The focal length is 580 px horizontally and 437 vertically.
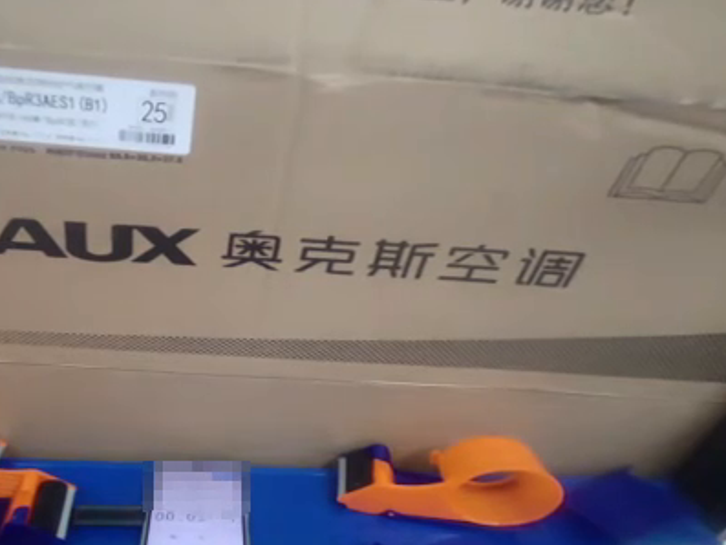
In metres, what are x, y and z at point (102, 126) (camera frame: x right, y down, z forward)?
(-0.143, -0.108, 0.308)

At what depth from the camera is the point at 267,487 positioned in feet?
1.50

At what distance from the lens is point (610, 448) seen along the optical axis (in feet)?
1.87

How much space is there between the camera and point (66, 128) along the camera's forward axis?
0.996 ft

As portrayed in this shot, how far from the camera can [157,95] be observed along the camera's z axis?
0.31 meters

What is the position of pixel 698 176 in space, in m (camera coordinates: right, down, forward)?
(0.192, -0.074, 0.413)

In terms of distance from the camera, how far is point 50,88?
289 millimetres

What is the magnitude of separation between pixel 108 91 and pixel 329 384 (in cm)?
31.4

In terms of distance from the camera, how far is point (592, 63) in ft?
1.17

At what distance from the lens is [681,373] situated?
526 mm

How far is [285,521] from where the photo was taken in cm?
42.6

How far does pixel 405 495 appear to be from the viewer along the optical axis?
0.46m

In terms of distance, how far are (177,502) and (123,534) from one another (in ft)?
0.16

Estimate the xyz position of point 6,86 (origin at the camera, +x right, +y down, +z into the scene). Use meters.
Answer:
(-0.187, -0.131, 0.283)

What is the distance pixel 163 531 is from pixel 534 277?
355mm

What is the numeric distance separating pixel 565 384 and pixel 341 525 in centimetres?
22.9

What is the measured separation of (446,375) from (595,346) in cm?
11.0
